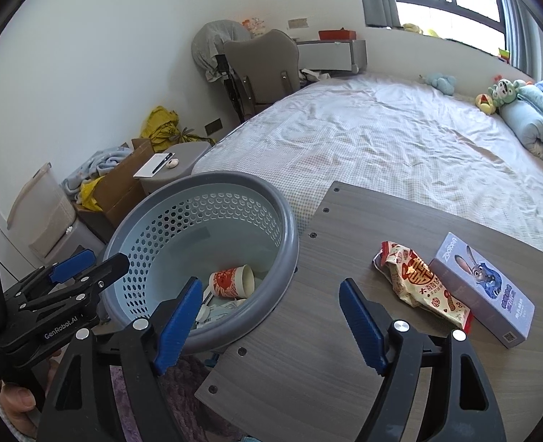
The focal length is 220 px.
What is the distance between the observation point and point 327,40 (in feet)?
3.06

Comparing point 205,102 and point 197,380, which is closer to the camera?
point 197,380

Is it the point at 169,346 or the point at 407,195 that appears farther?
the point at 407,195

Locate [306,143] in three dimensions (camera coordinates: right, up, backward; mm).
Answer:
(98, 218, -589)

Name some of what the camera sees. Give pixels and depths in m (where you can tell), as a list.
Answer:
- crumpled red snack wrapper (418, 284): 0.165 m
- wooden table (328, 341): 0.165 m
- purple rabbit-print box (483, 287)

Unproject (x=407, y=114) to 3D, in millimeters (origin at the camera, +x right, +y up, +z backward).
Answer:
(526, 414, -663)

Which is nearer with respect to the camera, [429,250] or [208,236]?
[429,250]

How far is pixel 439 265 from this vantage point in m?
0.16

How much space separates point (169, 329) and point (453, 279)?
22.1 cm

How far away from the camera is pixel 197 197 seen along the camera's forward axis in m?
0.35

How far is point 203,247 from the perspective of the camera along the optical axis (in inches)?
16.41

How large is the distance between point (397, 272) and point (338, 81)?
1.30 meters

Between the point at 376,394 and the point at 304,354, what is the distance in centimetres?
7.5

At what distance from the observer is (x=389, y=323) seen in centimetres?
7.4

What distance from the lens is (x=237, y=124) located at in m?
1.77

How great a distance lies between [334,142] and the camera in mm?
564

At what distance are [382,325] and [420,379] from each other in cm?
13.0

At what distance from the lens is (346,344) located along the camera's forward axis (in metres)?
0.16
